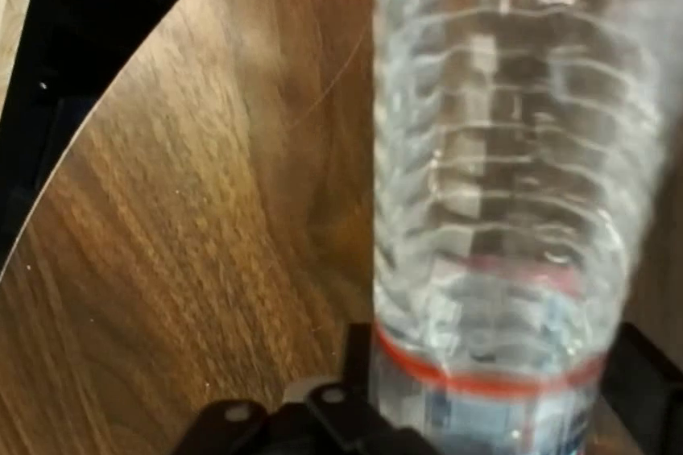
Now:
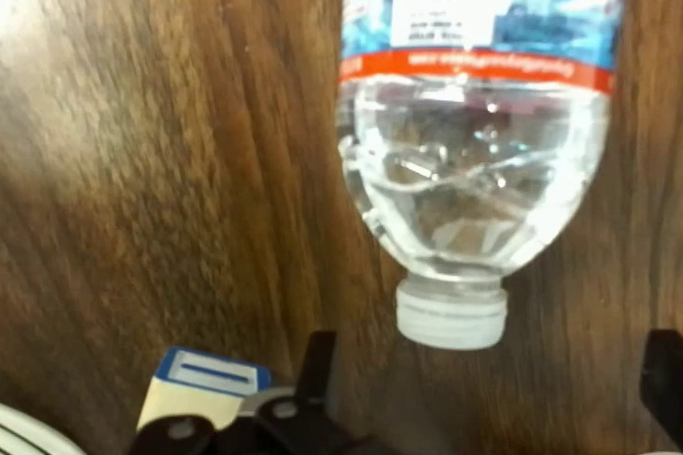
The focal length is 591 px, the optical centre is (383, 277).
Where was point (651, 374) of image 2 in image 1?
on the gripper
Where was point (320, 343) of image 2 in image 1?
on the gripper
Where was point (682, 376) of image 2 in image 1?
on the gripper
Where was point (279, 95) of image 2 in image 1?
hidden
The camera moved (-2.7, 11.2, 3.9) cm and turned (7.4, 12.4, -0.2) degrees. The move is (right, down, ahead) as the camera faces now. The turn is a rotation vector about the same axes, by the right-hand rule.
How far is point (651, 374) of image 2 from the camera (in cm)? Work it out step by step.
Same point in image 1: it moves with the camera, so can't triangulate
Depth ≈ 15.7 cm
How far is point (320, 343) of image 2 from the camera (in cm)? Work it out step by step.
Same point in image 1: it moves with the camera, so can't triangulate
Depth ≈ 14.7 cm
